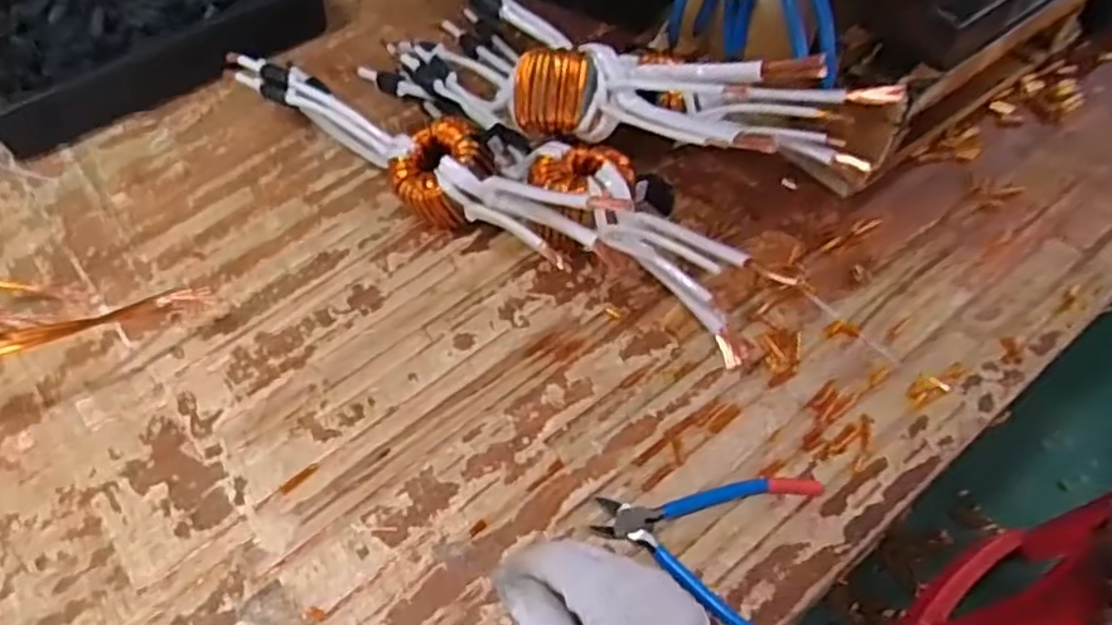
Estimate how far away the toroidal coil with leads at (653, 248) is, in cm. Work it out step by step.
Edge pixels: (524, 178), (738, 344)
Real span ≈ 20.8 cm
Span in pixels = √((738 - 524)² + (344 - 178)²) = 271 px
Focal length ≈ 740 px
Distance = focal length × real span / span in pixels = 740 × 20.8 / 271 = 56.8 cm
